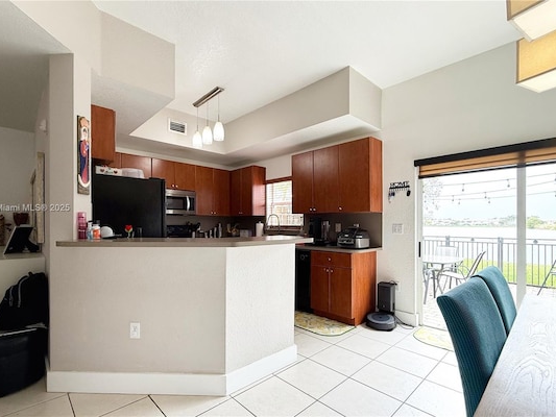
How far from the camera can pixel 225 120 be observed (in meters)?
4.72

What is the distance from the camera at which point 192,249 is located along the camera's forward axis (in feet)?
6.65

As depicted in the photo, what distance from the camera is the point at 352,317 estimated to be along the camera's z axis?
11.1 ft

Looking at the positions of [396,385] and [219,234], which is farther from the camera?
[219,234]

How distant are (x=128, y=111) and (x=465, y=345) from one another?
3.42m

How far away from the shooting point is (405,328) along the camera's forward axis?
3.34m

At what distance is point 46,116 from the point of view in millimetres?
2288

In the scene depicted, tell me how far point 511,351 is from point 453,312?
29 centimetres

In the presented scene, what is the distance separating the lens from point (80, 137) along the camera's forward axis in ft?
6.81

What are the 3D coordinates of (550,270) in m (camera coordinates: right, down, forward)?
(2.76, 0.63, 2.84)

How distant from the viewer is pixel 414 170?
3.44 m

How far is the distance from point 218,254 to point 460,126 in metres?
2.98

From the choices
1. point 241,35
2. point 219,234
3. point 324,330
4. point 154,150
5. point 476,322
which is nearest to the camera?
point 476,322

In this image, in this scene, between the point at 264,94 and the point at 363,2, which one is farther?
the point at 264,94

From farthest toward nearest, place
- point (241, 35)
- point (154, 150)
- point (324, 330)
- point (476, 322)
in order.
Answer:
point (154, 150) > point (324, 330) > point (241, 35) > point (476, 322)

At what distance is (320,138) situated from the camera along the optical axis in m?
4.08

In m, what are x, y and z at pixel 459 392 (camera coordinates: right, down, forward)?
(1.37, 1.39, 2.09)

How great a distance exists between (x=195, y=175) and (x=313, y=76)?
2713mm

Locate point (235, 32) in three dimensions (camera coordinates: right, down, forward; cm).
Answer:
(-41, -165, 254)

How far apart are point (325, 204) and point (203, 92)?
2.32 metres

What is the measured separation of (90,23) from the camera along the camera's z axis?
2139mm

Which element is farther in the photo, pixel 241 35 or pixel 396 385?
pixel 241 35

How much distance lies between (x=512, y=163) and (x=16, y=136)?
20.1 ft
